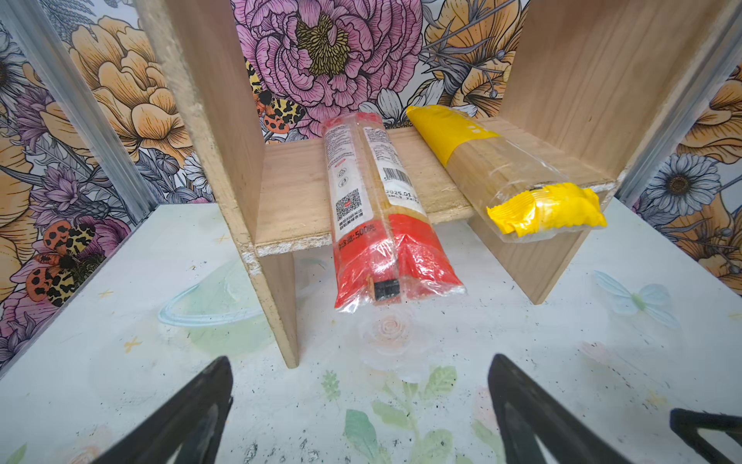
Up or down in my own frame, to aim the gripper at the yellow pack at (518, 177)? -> up
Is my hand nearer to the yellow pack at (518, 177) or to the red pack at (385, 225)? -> the red pack
